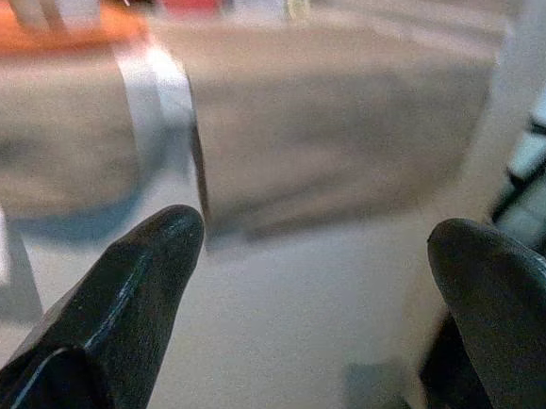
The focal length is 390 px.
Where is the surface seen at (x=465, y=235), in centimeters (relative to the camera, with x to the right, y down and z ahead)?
(4.4, 0.7, 8.8)

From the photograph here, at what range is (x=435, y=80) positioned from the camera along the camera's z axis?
0.391 meters

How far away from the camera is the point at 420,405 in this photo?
0.907 metres

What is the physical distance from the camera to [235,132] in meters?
0.324

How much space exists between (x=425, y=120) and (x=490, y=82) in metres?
0.098

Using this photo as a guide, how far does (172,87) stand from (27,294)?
240mm

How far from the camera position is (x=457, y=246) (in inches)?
3.53

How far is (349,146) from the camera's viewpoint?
1.294 ft

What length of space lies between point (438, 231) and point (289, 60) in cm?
26.2

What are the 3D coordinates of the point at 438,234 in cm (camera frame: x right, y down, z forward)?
(4.3, 0.8, 9.9)

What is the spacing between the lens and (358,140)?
1.296 feet

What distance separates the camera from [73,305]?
64 mm

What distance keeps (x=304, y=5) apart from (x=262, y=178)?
42.3 centimetres

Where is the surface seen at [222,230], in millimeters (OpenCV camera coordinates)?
(-52, 27, 406)

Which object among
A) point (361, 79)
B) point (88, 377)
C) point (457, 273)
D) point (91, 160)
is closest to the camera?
point (88, 377)

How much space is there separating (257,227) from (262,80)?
0.556 feet

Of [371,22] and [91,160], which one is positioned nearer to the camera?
[91,160]

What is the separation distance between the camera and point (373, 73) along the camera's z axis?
355 millimetres

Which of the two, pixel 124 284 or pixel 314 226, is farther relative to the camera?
pixel 314 226

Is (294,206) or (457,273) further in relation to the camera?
(294,206)

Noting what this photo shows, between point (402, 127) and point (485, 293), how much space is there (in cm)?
36.0

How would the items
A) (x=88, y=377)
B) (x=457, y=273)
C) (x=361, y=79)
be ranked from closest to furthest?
1. (x=88, y=377)
2. (x=457, y=273)
3. (x=361, y=79)

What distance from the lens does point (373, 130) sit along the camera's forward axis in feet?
1.300
